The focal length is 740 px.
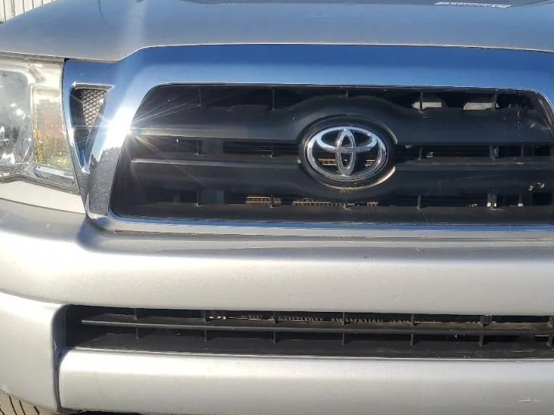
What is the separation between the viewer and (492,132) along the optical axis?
164 centimetres

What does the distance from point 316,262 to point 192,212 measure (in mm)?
321

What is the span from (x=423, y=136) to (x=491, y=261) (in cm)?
32

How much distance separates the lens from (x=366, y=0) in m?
2.01

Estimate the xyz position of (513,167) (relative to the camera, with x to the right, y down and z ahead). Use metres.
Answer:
(0.54, -0.09, 1.65)

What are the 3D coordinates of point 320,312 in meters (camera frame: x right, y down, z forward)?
(0.09, 0.23, 1.61)

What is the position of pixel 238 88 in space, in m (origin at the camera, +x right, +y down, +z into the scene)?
(-0.09, -0.27, 1.64)

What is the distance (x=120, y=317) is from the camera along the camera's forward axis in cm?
172

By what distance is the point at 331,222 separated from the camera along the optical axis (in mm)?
1659

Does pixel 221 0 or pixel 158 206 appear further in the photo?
pixel 221 0

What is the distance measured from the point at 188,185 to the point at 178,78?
25cm

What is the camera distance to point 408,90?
1.61m

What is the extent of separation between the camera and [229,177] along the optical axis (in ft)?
5.58

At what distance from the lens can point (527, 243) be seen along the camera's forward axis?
63.1 inches

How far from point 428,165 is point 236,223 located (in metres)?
0.45

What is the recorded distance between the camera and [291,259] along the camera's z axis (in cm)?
158

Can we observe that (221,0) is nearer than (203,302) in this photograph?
No

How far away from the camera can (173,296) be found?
1.62m

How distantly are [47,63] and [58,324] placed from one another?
1.97 ft

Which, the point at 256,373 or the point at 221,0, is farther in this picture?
the point at 221,0

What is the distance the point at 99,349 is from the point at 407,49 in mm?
966
